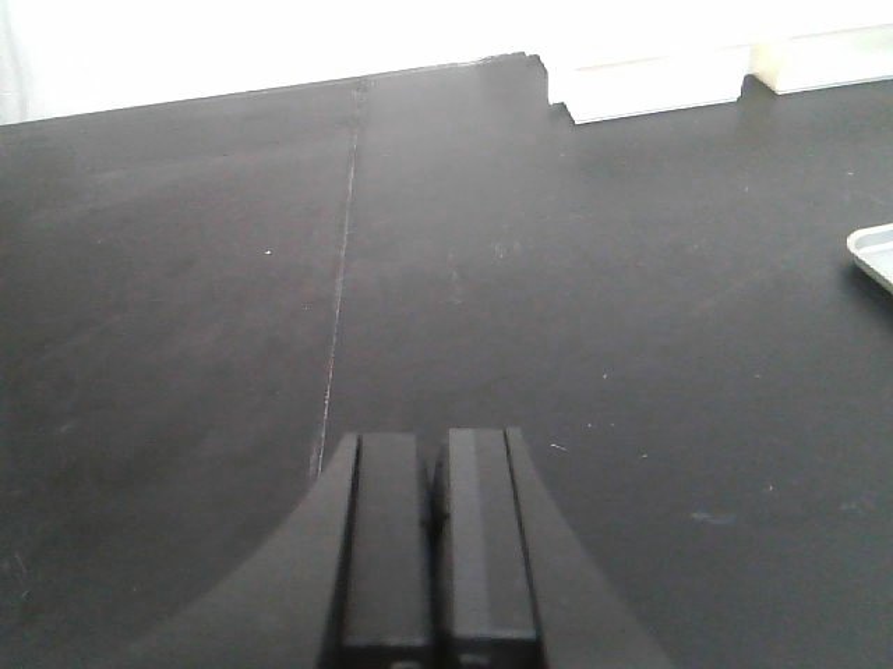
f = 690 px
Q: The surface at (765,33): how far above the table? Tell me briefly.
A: Measured up from the table, the surface at (765,33) is at 6.0 cm.
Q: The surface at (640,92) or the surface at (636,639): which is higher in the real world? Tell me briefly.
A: The one that's higher is the surface at (636,639).
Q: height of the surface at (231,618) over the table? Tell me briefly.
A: The surface at (231,618) is 16.0 cm above the table.
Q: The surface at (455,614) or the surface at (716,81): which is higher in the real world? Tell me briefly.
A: Of the surface at (455,614) and the surface at (716,81), the surface at (455,614) is higher.
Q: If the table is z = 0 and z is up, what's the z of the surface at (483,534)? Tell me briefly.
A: The surface at (483,534) is 15.1 cm above the table.
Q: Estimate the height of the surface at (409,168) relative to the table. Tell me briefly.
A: Relative to the table, the height of the surface at (409,168) is 0.0 cm.
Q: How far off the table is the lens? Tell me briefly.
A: The lens's height over the table is 22.4 cm.
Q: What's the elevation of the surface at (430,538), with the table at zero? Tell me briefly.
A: Measured up from the table, the surface at (430,538) is at 14.9 cm.
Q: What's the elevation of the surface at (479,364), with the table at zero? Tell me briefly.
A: Relative to the table, the height of the surface at (479,364) is 0.0 cm.
